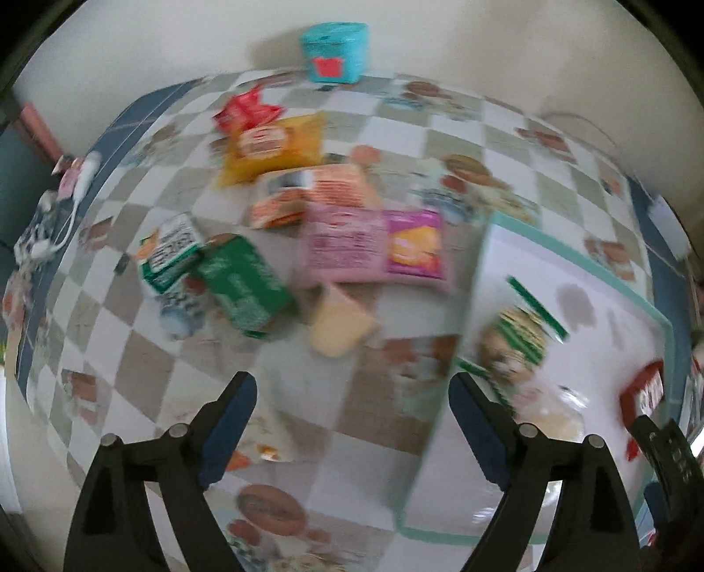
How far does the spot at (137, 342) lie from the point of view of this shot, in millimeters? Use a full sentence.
The distance between the lens and the spot at (137, 342) is 183 millimetres.

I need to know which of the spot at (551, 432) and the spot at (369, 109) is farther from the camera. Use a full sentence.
Out of the spot at (551, 432) and the spot at (369, 109), the one further from the camera is the spot at (369, 109).

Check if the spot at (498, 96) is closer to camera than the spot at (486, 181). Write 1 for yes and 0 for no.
0

